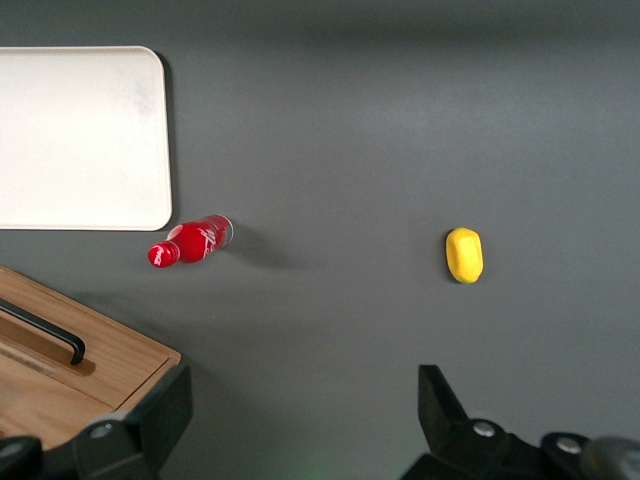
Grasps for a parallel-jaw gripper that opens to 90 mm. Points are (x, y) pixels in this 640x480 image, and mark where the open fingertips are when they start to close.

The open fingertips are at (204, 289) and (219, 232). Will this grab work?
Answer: No

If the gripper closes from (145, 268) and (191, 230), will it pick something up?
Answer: Yes

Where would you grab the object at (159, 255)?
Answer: [[165, 280], [176, 222]]

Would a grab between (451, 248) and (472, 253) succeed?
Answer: No

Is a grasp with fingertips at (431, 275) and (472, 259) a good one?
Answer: No

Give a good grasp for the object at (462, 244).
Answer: [[439, 256], [483, 250]]

